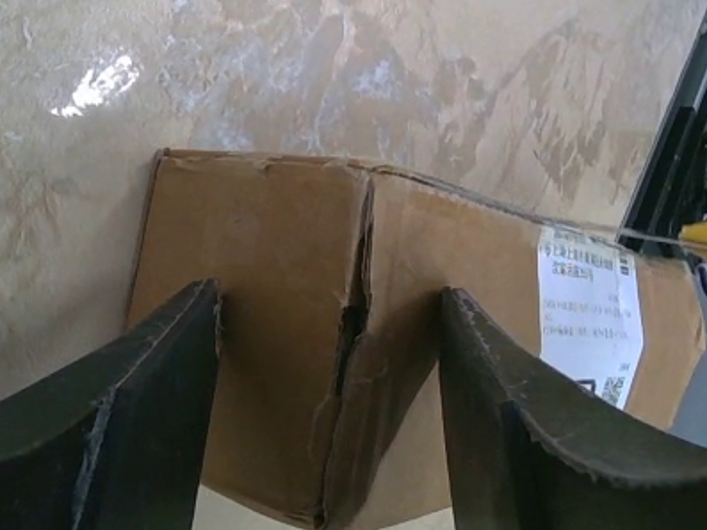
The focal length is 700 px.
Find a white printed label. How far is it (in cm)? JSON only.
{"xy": [588, 276], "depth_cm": 21.0}
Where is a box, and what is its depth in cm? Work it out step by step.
Position in the image: (335, 256)
Endpoints: (382, 525), (441, 183)
Apparent span = sqrt((441 - 382)**2 + (525 - 183)**2) = 347 px
Physical span ~ 7.1 cm
Depth = focal length * physical span / apparent span = 700 * 7.1 / 347 = 14.3 cm
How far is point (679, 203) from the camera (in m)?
0.529
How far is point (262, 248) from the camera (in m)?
0.144
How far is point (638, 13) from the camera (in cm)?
46.0
